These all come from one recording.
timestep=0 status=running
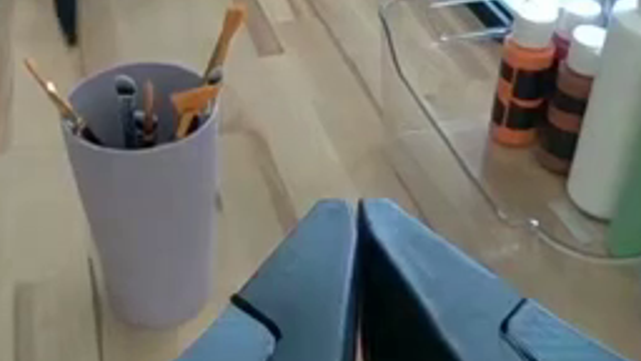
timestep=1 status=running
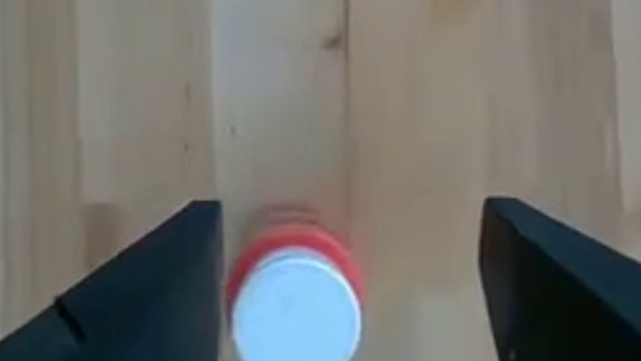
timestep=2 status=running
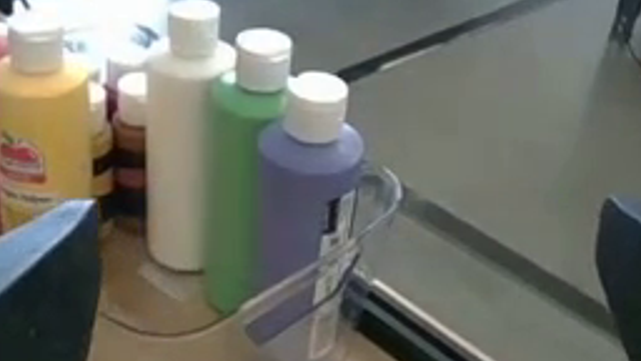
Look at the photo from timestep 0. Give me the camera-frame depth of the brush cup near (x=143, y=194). 37.9 cm
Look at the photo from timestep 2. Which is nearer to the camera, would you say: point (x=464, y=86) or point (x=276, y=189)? point (x=276, y=189)
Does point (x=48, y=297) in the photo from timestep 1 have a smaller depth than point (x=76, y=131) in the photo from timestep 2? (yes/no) yes
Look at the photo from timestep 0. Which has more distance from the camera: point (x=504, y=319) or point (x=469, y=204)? point (x=469, y=204)
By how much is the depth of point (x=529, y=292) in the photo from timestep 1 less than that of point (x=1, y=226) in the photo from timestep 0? 41.2 cm
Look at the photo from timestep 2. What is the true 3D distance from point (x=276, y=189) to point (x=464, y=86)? 224.7 cm
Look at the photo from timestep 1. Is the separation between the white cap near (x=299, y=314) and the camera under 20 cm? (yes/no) yes
